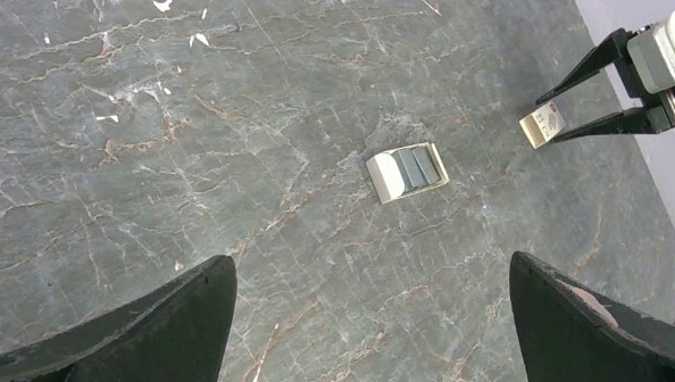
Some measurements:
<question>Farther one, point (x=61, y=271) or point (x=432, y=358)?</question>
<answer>point (x=432, y=358)</answer>
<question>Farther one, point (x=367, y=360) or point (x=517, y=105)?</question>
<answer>point (x=517, y=105)</answer>
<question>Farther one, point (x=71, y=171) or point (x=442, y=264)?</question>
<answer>point (x=442, y=264)</answer>
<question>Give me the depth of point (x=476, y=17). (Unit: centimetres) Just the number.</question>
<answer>47.7</answer>
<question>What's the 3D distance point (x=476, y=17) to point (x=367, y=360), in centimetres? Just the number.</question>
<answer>35.7</answer>
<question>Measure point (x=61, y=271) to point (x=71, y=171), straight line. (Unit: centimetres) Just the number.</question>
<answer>4.3</answer>
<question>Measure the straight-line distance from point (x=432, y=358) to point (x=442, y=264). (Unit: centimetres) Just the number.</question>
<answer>6.5</answer>
